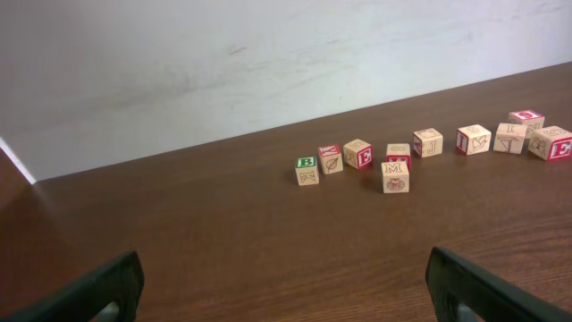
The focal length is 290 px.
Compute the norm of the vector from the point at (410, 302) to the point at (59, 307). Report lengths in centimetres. That's roughly 25.7 cm.
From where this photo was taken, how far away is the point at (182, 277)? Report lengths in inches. 12.7 in, roughly.
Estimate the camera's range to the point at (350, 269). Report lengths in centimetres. Maybe 28.7 cm.
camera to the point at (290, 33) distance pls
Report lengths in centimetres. About 53.8 cm from the camera.
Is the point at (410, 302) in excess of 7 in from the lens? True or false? True.
